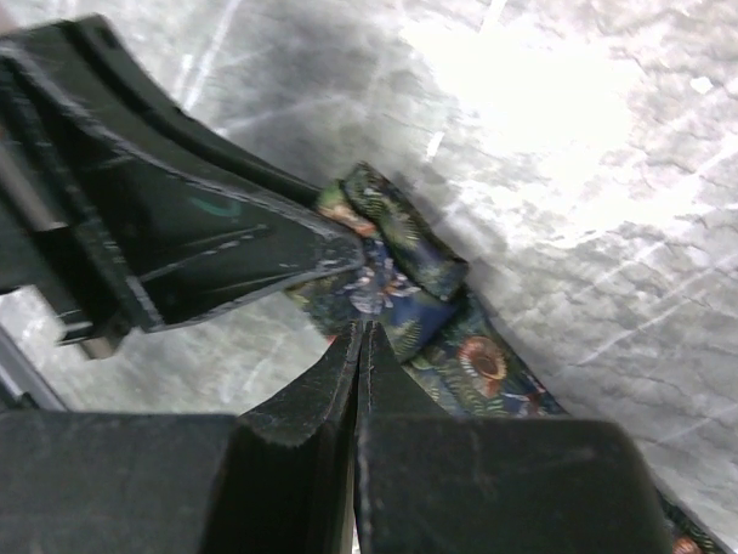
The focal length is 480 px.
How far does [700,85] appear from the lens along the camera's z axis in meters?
0.133

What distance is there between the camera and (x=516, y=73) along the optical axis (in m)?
0.160

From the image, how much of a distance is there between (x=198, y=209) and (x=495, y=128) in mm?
107

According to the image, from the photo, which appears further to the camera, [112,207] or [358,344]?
[112,207]

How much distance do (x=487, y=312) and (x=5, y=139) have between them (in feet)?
0.520

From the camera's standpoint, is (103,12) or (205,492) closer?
(205,492)

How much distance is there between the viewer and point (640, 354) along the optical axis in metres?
0.153

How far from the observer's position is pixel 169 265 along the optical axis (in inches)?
6.64

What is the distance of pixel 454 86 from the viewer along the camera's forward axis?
0.567ft

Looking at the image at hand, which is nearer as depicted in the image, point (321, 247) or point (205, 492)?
point (205, 492)

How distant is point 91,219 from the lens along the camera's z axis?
0.485 ft

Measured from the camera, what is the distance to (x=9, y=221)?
13.8 cm

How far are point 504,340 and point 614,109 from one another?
0.086 metres

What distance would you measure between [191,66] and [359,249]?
149 mm

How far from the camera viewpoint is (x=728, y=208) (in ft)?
0.441

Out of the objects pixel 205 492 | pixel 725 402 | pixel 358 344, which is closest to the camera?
pixel 205 492

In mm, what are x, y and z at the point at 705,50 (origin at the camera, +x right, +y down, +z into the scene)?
(96, -64, 132)

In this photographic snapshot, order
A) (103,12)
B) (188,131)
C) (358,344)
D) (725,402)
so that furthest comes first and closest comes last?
(103,12), (188,131), (725,402), (358,344)

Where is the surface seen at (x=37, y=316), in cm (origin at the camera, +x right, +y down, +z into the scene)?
(-26.8, 3.2, 38.8)

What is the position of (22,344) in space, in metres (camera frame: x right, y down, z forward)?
(-0.296, 0.058, 0.411)

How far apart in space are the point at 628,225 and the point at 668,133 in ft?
0.096

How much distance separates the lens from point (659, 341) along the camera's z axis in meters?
0.150

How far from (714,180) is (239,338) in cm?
21.9
